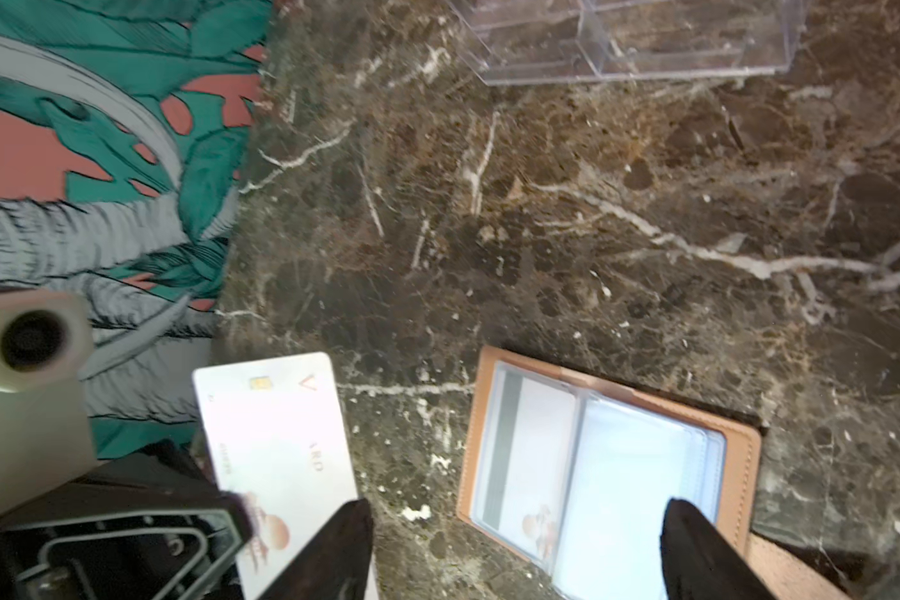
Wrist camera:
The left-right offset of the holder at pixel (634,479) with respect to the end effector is 60 mm right.
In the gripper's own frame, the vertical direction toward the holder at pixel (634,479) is down.
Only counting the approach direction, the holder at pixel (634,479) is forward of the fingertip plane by 82 mm.
